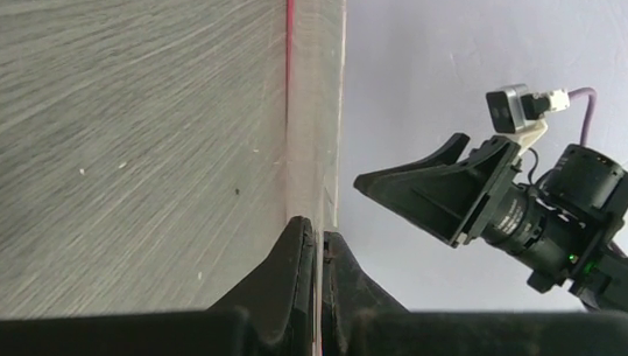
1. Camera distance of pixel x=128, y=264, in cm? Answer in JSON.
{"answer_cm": 19.0}
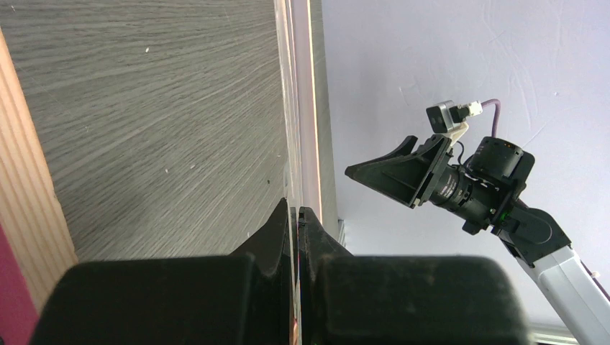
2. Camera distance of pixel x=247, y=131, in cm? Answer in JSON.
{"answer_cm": 24.6}
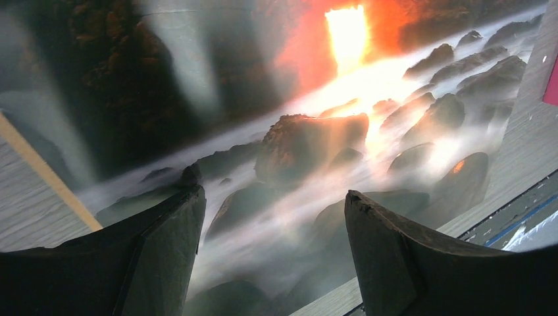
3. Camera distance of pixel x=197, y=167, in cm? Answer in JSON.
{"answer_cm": 14.5}
